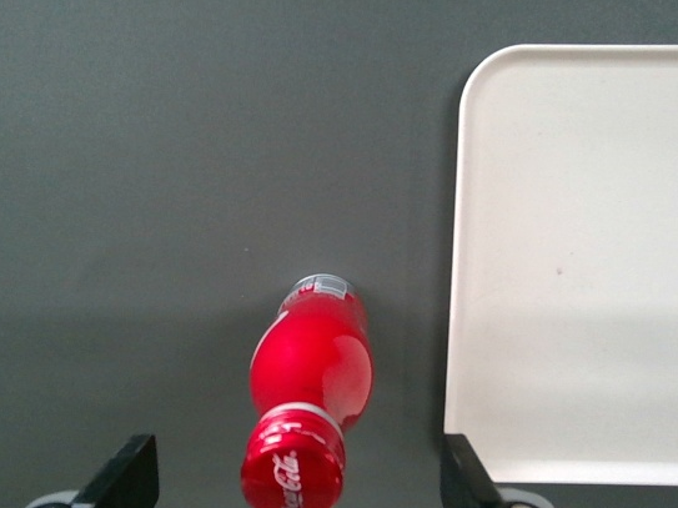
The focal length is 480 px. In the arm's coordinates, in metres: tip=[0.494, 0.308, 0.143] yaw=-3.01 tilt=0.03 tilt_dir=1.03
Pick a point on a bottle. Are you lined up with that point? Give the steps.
Bottle: at (309, 377)
Spot straight below the gripper: (293, 442)
Error right in the image ≈ 0.004 m
Error up in the image ≈ 0.016 m
Image right, in the arm's axes = (cos(yaw), sin(yaw)) = (cos(-3.01), sin(-3.01)) = (-0.991, -0.131)
Image up, in the arm's axes = (-sin(yaw), cos(yaw)) = (0.131, -0.991)
Move = error right × image right + error up × image up = 0.004 × (-0.991, -0.131) + 0.016 × (0.131, -0.991) = (-0.002, -0.016) m
New position = tip + move = (0.494, 0.308) + (-0.002, -0.016) = (0.492, 0.292) m
Distance to move = √((-0.002)² + (-0.016)²) = 0.016 m
Lined up (within 0.02 m)? 0.016 < 0.02, so yes
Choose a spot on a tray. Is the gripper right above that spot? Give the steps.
Tray: at (582, 252)
Spot straight below the gripper: (293, 442)
Error right in the image ≈ 0.168 m
Error up in the image ≈ 0.043 m
Image right, in the arm's axes = (cos(yaw), sin(yaw)) = (cos(-3.01), sin(-3.01)) = (-0.991, -0.131)
Image up, in the arm's axes = (-sin(yaw), cos(yaw)) = (0.131, -0.991)
Move = error right × image right + error up × image up = 0.168 × (-0.991, -0.131) + 0.043 × (0.131, -0.991) = (-0.161, -0.065) m
New position = tip + move = (0.494, 0.308) + (-0.161, -0.065) = (0.333, 0.243) m
Distance to move = √((-0.161)² + (-0.065)²) = 0.174 m
Lined up (within 0.02 m)? 0.174 ≥ 0.02, so no
